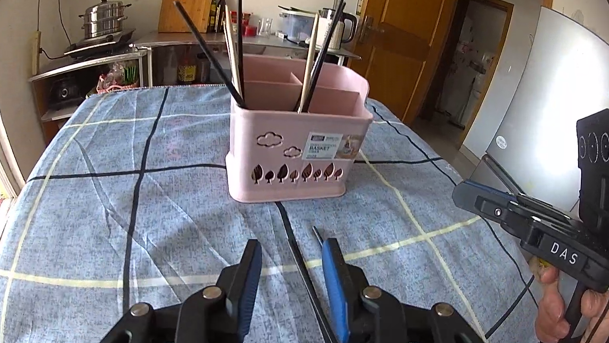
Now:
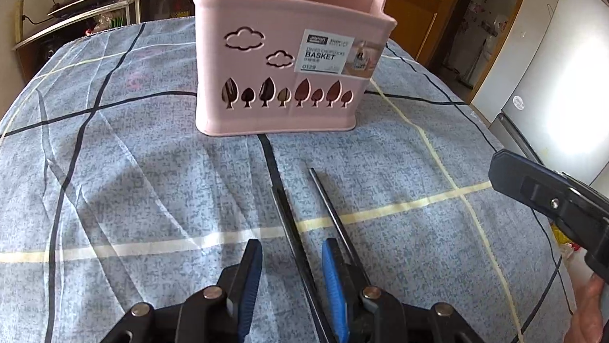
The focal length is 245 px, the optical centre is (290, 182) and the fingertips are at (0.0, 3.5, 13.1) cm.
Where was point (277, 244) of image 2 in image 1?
[293, 276]
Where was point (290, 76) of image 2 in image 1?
[299, 163]
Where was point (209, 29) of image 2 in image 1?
[245, 133]
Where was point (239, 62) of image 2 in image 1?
[265, 154]
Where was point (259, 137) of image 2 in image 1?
[277, 204]
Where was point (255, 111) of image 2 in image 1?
[273, 185]
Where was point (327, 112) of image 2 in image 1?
[324, 184]
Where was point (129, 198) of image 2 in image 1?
[189, 245]
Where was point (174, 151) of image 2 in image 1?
[219, 213]
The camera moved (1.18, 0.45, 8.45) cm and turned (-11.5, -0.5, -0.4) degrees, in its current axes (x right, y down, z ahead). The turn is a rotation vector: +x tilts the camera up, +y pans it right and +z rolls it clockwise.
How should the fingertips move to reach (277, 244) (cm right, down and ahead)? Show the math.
In image 1: (293, 276)
Lens distortion: too large to triangulate
Depth by eye: about 13.9 cm
Right of the camera = (x - centre x) * depth / focal length = (277 - 290) * 13.9 / 245 = -0.7 cm
Down from the camera = (y - centre y) * depth / focal length = (244 - 182) * 13.9 / 245 = 3.5 cm
Offset = (right, down, depth) - fingertips = (-0.7, 3.5, 13.9) - (0.0, 3.5, 13.1) = (-0.7, 0.0, 0.8) cm
Would the fingertips close on that exact spot? maybe
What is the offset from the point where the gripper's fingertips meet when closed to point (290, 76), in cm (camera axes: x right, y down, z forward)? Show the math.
In image 1: (299, 163)
Lens distortion: too large to triangulate
Depth by eye: about 16.7 cm
Right of the camera: about 0.0 cm
Down from the camera: about -7.7 cm
Offset = (right, down, depth) - fingertips = (0.0, -7.7, 16.7) - (0.0, 3.5, 13.1) = (0.0, -11.2, 3.6) cm
Would the fingertips close on that exact spot? no
